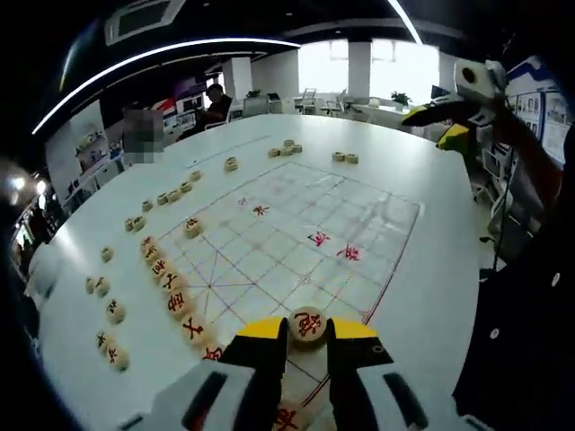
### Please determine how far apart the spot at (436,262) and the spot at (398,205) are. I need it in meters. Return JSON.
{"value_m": 0.100}

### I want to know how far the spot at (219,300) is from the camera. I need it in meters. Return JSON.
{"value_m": 0.142}

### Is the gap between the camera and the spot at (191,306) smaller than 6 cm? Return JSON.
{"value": false}

